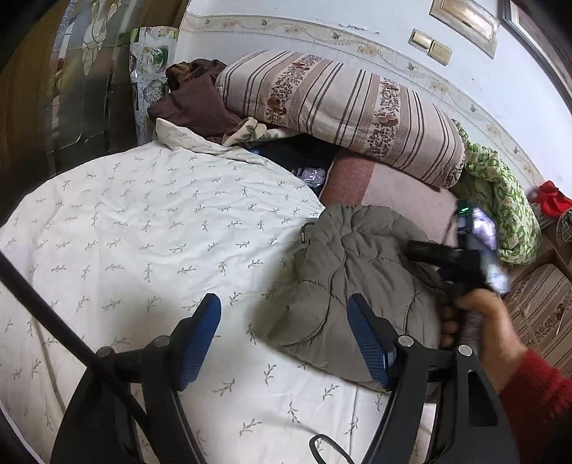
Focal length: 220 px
Q: What's the as-the-crow-flies distance from the point at (177,72) to the quilted grey jacket @ (361,286), in cm?
A: 81.9
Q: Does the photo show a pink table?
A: Nope
Q: Need depth of the striped bolster @ (340,114) from the camera. I need it in cm.
A: 47.4
Q: I want to know how far the point at (308,115) is from the point at (361,283). I need it in cm.
A: 44.6
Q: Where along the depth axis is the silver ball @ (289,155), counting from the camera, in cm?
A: Not visible
Q: Does the white leaf-print bedspread @ (143,228) appear closer to the camera than the point at (297,337) in this picture?
A: Nope
